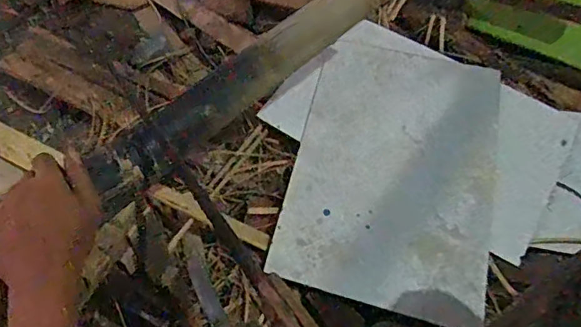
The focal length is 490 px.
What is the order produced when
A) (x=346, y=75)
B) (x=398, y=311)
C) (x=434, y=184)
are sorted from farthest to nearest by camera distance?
(x=346, y=75)
(x=434, y=184)
(x=398, y=311)

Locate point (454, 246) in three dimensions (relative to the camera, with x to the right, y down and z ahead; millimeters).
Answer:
(261, 131, 842)

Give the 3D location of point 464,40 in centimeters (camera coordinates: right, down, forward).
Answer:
(35.4, -25.4, 103.8)

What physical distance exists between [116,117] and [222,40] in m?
0.31

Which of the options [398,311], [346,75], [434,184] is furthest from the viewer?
[346,75]

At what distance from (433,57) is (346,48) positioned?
0.17 meters

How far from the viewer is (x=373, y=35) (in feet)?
3.36

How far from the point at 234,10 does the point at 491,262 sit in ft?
2.55

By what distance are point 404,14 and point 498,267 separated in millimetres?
540

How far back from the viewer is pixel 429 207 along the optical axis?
86.9 cm

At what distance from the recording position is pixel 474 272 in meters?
0.82

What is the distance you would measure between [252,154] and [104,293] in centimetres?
36.3

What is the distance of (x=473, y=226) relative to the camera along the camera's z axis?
33.73 inches

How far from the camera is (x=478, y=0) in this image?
1060mm

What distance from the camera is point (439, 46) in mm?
1059

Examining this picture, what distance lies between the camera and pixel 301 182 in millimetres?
879

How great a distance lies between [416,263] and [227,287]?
30.5cm

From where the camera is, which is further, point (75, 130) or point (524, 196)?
point (75, 130)

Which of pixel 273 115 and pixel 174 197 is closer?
pixel 174 197

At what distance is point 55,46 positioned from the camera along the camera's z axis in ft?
3.63

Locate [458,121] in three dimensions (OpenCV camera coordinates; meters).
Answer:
(0.301, -0.079, 0.933)

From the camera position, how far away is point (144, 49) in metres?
1.14
